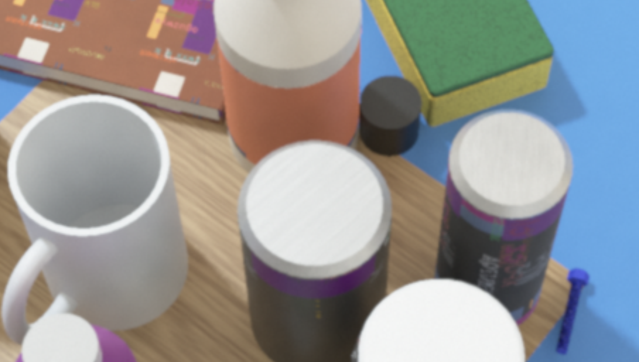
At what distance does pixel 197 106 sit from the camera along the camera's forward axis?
33.25 inches

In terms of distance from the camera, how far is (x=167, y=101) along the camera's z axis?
0.849m

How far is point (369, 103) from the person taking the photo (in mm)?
822

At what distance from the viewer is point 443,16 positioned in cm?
83.8

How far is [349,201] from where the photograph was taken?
69.1 cm

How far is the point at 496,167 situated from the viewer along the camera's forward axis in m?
0.684
